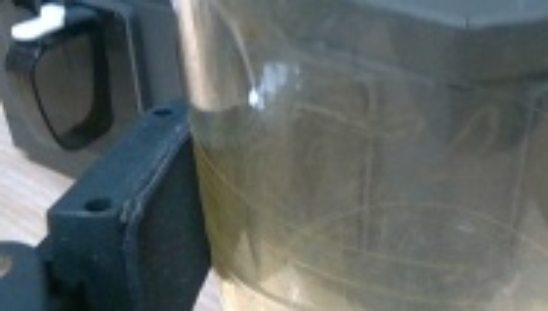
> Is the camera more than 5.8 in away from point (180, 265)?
No
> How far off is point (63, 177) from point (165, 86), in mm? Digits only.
122
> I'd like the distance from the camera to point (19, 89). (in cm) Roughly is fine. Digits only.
28
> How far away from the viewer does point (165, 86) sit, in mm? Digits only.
274
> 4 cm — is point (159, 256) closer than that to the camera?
No
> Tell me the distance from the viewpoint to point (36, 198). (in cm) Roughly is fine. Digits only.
35
